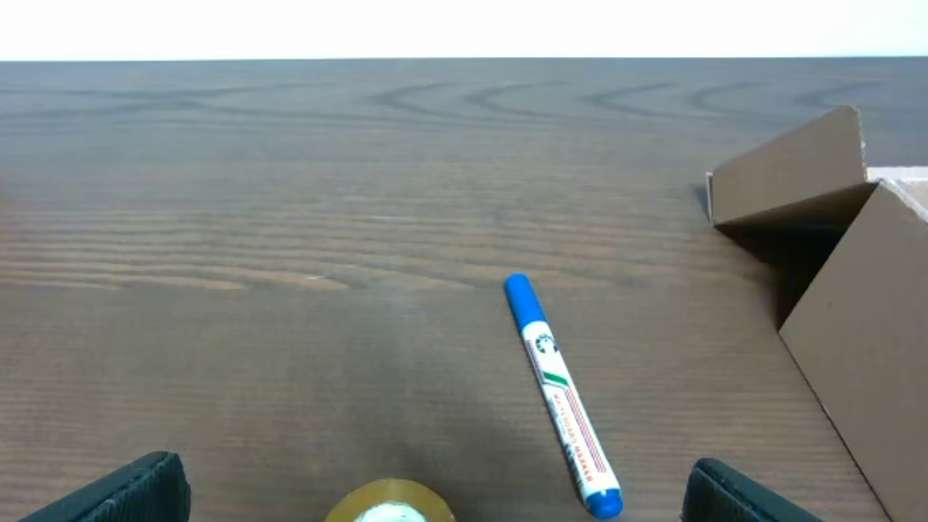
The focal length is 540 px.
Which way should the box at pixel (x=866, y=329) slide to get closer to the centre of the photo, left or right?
left
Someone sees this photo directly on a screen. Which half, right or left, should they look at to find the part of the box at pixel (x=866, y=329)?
right
